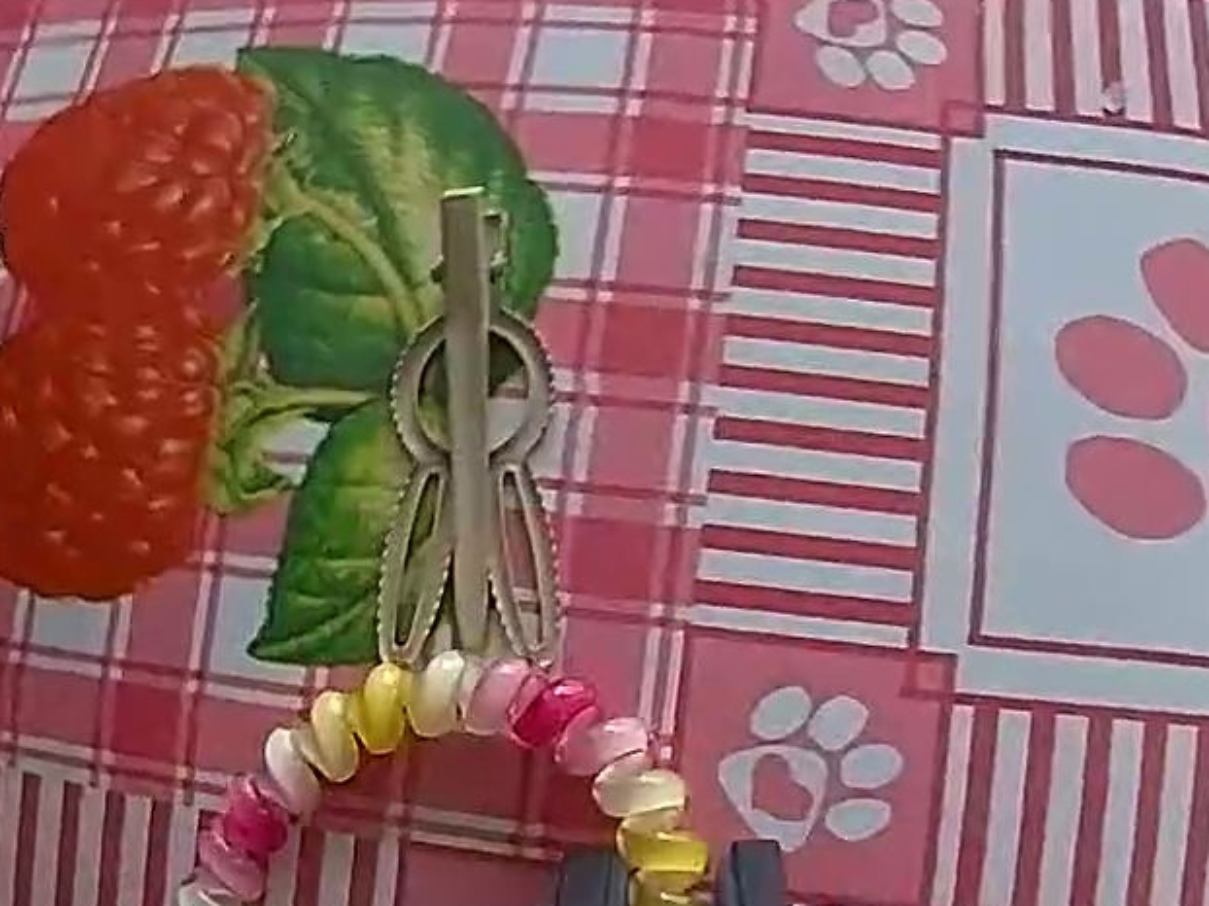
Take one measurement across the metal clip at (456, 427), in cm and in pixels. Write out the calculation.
Actual size ≈ 1.9 cm
Edges: (393, 427), (547, 427)
Size in the image = 547 - 393 = 154 px
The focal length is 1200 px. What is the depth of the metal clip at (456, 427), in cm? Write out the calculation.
Distance from the camera = focal length × actual size / size in the image = 1200 × 1.9 / 154 = 14.8 cm
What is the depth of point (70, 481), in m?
0.142
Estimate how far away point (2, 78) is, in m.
0.154
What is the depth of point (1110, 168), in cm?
14.0
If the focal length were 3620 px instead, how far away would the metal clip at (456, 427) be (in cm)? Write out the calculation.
Distance from the camera = focal length × actual size / size in the image = 3620 × 1.9 / 154 = 44.7 cm
